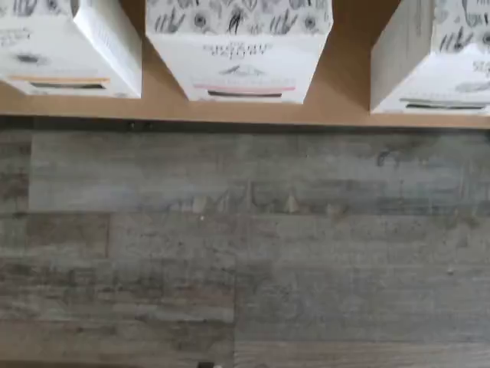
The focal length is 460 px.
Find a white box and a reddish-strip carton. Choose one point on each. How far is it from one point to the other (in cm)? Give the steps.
White box: at (436, 77), depth ≈ 34.6 cm
Reddish-strip carton: at (241, 61), depth ≈ 34.8 cm
Difference across the image ≈ 14.5 cm
Depth difference = 34.8 − 34.6 = 0.2 cm
Straight-line distance = √(difference across the image² + depth difference²) = √(14.5² + 0.2²) = 14.5 cm
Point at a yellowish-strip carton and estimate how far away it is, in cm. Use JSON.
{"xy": [69, 54], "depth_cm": 36.3}
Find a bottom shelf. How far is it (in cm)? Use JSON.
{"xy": [245, 111], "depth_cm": 48.3}
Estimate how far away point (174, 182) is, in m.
0.550
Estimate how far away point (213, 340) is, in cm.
53.5
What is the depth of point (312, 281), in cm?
53.7
